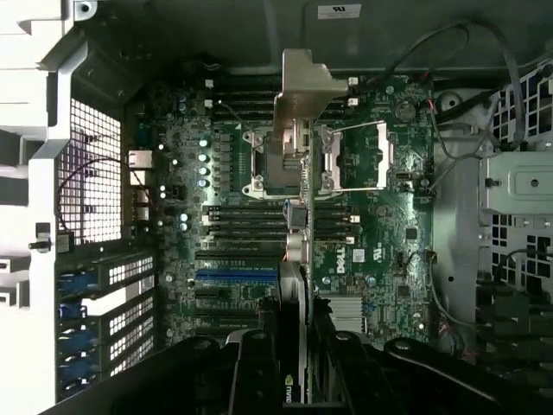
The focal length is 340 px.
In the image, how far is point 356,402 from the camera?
2.88 inches

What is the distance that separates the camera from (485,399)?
7.6 centimetres

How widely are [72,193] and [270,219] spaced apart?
17.9 cm

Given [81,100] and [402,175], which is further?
[402,175]

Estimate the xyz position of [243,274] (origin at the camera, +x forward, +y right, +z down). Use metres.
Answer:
(0.352, -0.033, 0.065)

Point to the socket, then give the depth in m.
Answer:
(346, 159), 0.348 m

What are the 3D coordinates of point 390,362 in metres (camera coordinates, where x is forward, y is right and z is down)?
(0.099, 0.033, 0.044)

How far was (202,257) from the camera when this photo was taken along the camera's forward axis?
348mm

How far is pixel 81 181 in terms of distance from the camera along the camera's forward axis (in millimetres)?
259

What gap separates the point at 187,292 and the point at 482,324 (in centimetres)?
28.1

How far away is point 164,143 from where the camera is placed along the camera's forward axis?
35.9cm

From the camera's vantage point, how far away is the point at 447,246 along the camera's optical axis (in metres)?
0.356

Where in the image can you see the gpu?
[298,234]

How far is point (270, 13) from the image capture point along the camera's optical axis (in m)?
0.247

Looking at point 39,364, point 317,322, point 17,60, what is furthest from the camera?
point 17,60

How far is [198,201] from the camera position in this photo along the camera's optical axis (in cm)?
35.6

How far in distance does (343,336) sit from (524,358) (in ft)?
0.802

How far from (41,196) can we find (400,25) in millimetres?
281

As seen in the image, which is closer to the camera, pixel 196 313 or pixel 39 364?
pixel 39 364
